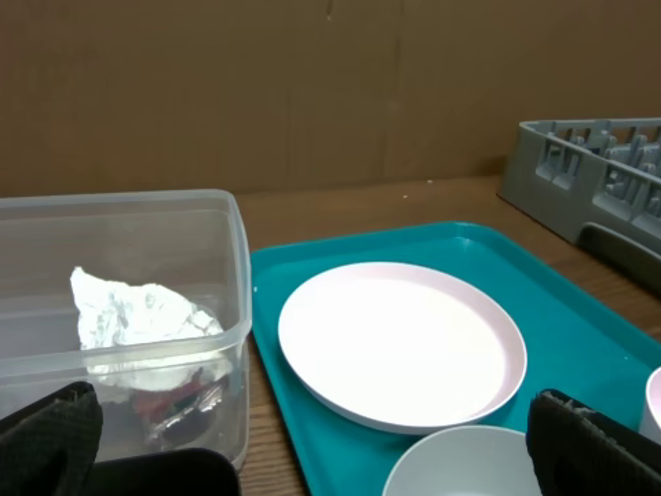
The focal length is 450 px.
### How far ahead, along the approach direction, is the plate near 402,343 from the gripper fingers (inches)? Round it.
Roughly 9 inches.

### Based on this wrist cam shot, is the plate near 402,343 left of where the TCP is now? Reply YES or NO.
NO

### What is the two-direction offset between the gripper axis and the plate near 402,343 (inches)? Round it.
Right: 3 inches / down: 6 inches.

